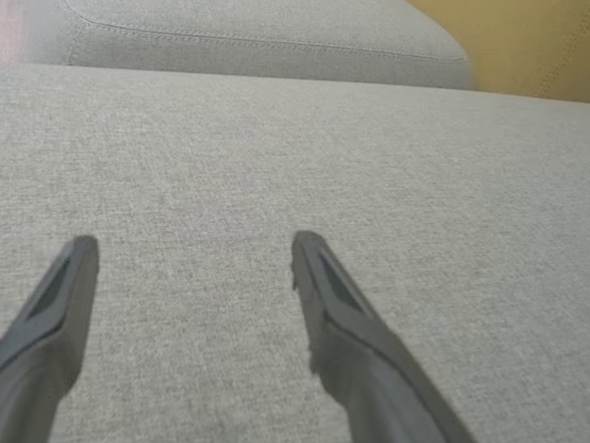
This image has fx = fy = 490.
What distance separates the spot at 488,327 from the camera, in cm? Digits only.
19.6
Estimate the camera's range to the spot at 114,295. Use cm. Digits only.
15.4
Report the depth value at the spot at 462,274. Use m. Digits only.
0.215
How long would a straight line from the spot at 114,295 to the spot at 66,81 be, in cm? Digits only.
17.8
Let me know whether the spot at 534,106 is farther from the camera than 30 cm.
yes
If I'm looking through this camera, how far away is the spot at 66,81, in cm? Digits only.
27.2
